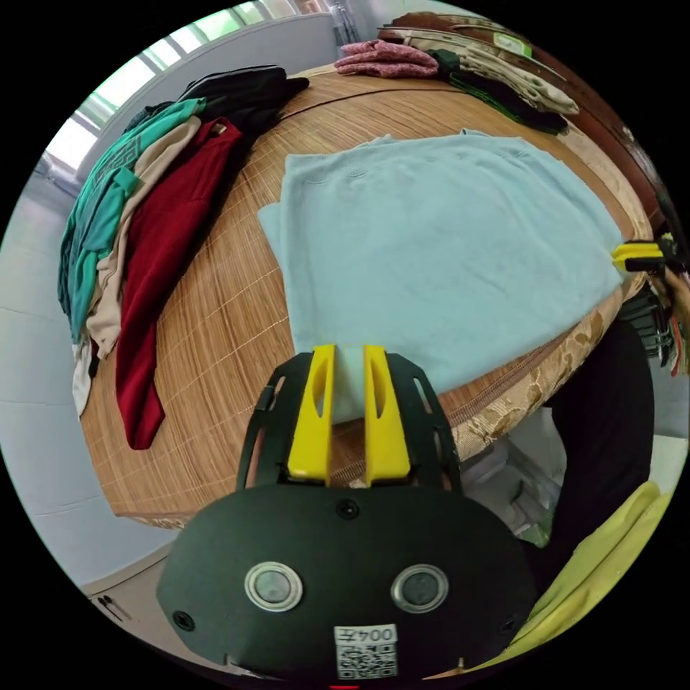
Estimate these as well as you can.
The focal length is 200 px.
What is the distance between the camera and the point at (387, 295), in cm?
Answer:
Around 18.7 cm.
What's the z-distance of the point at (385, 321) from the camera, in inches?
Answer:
Roughly 7.3 in from the viewpoint.
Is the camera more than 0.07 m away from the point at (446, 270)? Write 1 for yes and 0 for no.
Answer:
1
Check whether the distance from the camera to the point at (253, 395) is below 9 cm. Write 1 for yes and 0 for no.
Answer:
0
